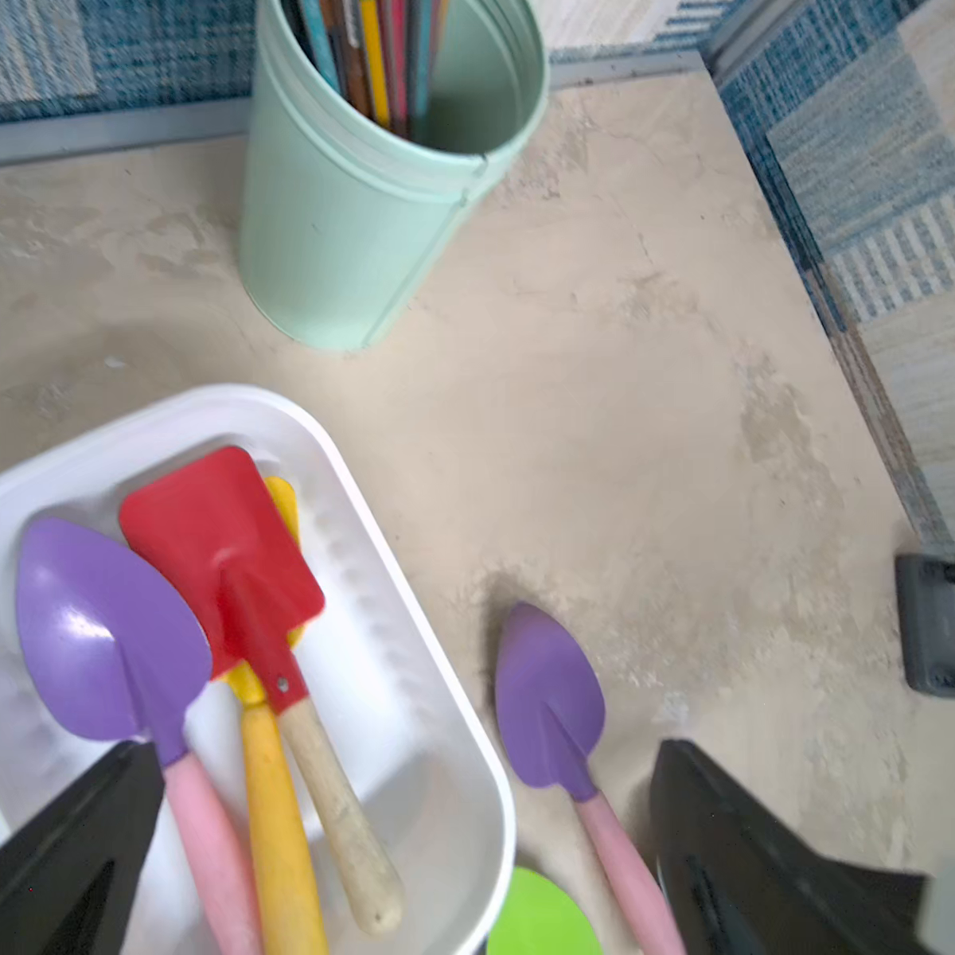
Q: Were this image turned on its side clockwise, would the purple shovel at <547, 681> be shown above or below the red shovel at <203, 522>?
A: Below
Q: If the red shovel at <203, 522> is pushed straight away from the purple shovel at <547, 681>, which way does the red shovel at <203, 522> slide in the image, right or left?
A: Left
